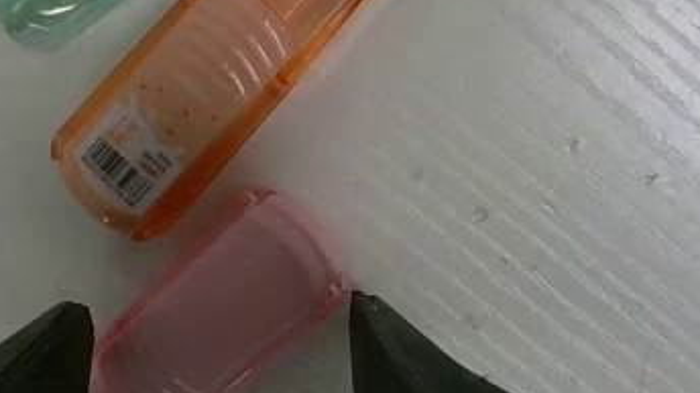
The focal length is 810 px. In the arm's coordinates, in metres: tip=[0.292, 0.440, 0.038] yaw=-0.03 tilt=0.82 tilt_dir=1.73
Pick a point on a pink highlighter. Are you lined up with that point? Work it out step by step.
Pink highlighter: pixel (251, 288)
Going straight down, the gripper lands at: (220, 315)
Error right in the picture ~ 0.008 m
Error up in the picture ~ 0.006 m
Picture right, in the arm's axes = (cos(yaw), sin(yaw)) = (cos(-0.03), sin(-0.03)) = (1.000, -0.030)
Picture up, in the arm's axes = (-sin(yaw), cos(yaw)) = (0.030, 1.000)
Move = error right * picture right + error up * picture up = 0.008 * (1.000, -0.030) + 0.006 * (0.030, 1.000) = (0.008, 0.006) m
Target = tip + move = (0.292, 0.440) + (0.008, 0.006) = (0.300, 0.446) m
Length of the move = sqrt(0.008**2 + 0.006**2) = 0.010 m
Lined up (within 0.02 m)? 0.010 < 0.02, so yes
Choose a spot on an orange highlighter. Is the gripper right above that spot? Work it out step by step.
Orange highlighter: pixel (137, 153)
Going straight down, the gripper lands at: (220, 315)
Error right in the picture ~ -0.012 m
Error up in the picture ~ 0.030 m
Picture right, in the arm's axes = (cos(yaw), sin(yaw)) = (cos(-0.03), sin(-0.03)) = (1.000, -0.030)
Picture up, in the arm's axes = (-sin(yaw), cos(yaw)) = (0.030, 1.000)
Move = error right * picture right + error up * picture up = -0.012 * (1.000, -0.030) + 0.030 * (0.030, 1.000) = (-0.011, 0.030) m
Target = tip + move = (0.292, 0.440) + (-0.011, 0.030) = (0.281, 0.470) m
Length of the move = sqrt((-0.011)**2 + 0.030**2) = 0.032 m
Lined up (within 0.02 m)? 0.032 >= 0.02, so no
